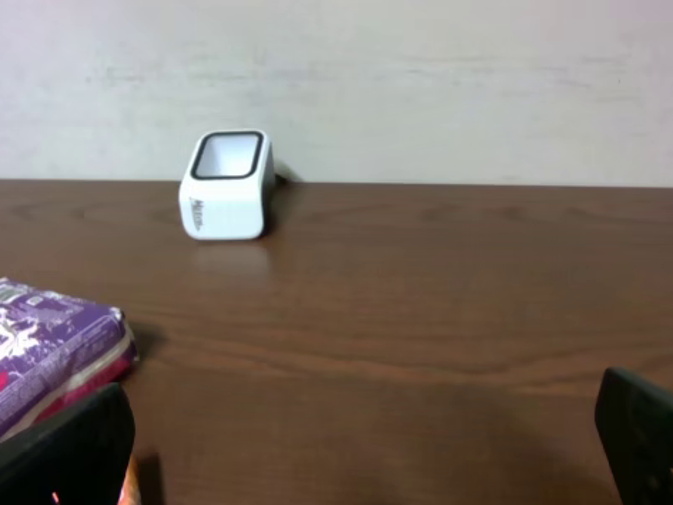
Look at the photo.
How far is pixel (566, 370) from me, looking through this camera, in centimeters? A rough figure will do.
32 centimeters
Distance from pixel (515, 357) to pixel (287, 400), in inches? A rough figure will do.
7 inches
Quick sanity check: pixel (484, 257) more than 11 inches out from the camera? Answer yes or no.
yes
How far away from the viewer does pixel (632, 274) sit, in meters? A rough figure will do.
0.41 meters
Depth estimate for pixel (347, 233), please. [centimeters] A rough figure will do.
50 centimeters
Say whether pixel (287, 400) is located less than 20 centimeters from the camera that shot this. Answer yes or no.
no
